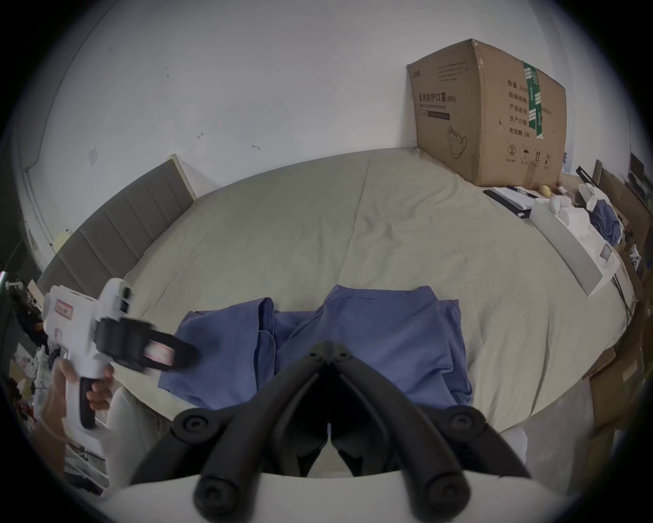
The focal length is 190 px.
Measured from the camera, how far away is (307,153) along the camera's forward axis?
3.237ft

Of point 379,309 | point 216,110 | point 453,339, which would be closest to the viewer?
point 453,339

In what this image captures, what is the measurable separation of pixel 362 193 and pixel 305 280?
1.119 ft

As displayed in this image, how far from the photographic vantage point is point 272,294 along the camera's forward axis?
12.81 inches

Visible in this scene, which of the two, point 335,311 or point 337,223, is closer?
point 335,311

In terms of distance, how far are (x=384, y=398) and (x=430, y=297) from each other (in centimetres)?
22.2

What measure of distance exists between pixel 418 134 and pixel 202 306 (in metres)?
1.22

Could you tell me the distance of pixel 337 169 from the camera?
2.473 ft

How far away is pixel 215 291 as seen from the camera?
0.36 meters

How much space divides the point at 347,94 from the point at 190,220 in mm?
1020

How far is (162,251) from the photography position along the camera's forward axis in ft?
2.02

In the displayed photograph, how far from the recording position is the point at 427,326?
196 millimetres

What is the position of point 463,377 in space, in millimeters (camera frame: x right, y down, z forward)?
(144, 121, 145)

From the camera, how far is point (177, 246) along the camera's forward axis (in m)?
0.60

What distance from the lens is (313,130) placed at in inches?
35.26

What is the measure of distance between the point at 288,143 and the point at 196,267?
2.799 feet

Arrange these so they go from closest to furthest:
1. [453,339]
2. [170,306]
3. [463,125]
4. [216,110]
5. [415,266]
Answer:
[453,339]
[415,266]
[170,306]
[463,125]
[216,110]

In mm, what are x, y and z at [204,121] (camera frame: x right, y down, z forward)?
(-726, -838, 808)

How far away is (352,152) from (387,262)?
871 mm

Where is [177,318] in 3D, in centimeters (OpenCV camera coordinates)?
(-32.3, 12.3, 32.9)

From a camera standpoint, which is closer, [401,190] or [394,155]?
[401,190]

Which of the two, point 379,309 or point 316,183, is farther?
point 316,183

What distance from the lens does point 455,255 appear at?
30.0 centimetres
